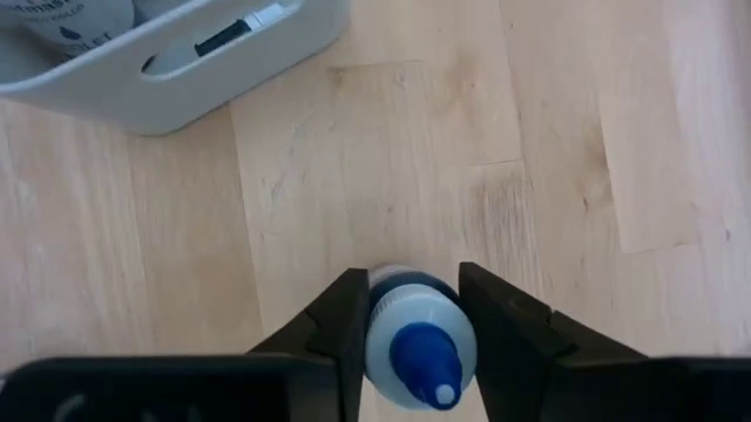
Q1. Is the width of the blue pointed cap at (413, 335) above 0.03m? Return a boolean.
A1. False

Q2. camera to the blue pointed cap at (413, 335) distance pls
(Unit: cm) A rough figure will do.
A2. That's 8cm.

